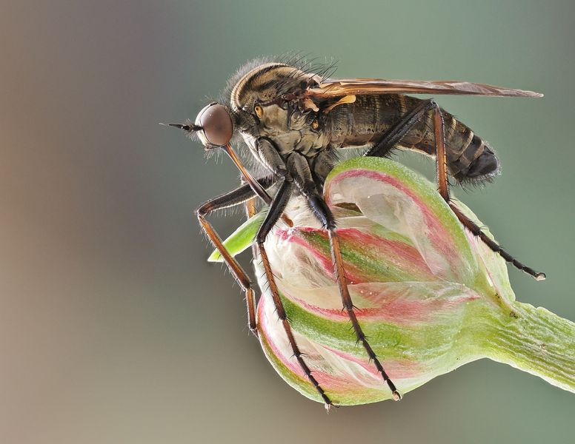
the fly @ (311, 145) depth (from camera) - 3.0 cm
